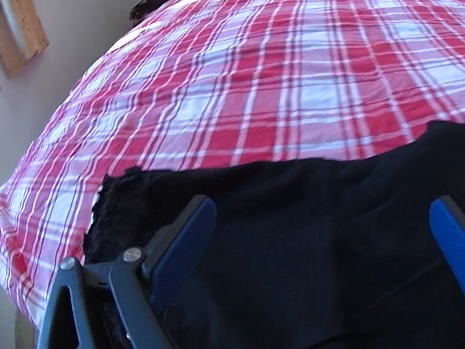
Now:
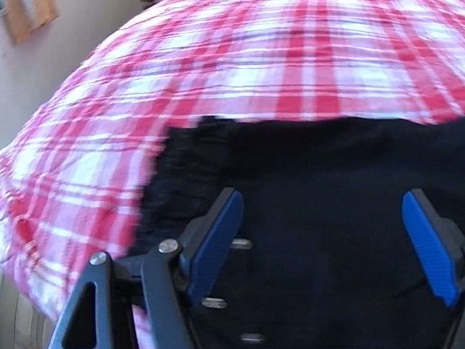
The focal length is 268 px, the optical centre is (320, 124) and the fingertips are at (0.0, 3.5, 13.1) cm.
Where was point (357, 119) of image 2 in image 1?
[269, 162]
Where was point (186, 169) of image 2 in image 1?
[113, 220]
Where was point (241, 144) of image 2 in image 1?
[157, 195]
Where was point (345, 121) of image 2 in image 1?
[259, 164]
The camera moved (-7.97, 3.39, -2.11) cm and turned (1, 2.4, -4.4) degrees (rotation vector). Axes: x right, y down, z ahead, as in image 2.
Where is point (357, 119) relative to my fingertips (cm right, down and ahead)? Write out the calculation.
Match in image 1: (269, 162)
Lens distortion: small
Without the rotation = (269, 162) rotated by (-1, -2.4, 4.4) degrees = (254, 163)
Disparity in x = 254 - 357 = -103 px
Pixels from centre = 254 - 320 = -66 px
Depth = (focal length × move right - pixels from centre × move ahead) / disparity = (268 × (-7.97) - (-66) × (-2.11)) / (-103) = (-2135.96 - 139.26) / (-103) = -2275.22 / (-103) = 22.1 cm
Right of the camera = (x - centre x) × depth / focal length = (357 - 320) × 22.1 / 268 = 3.1 cm
Down from the camera = (y - centre y) × depth / focal length = (119 - 124) × 22.1 / 268 = -0.4 cm
Offset = (right, down, depth) - fingertips = (3.1, -0.4, 22.1) - (0.0, 3.5, 13.1) = (3.1, -3.9, 9.0) cm
Between the fingers? no
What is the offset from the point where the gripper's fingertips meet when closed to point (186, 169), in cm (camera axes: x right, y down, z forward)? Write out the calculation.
Match in image 1: (113, 220)
Lens distortion: too large to triangulate
Depth ≈ 16.3 cm
Right of the camera ≈ -9.1 cm
Down from the camera ≈ 3.1 cm
Offset = (right, down, depth) - fingertips = (-9.1, 3.1, 16.3) - (0.0, 3.5, 13.1) = (-9.1, -0.4, 3.2) cm
Between the fingers? no
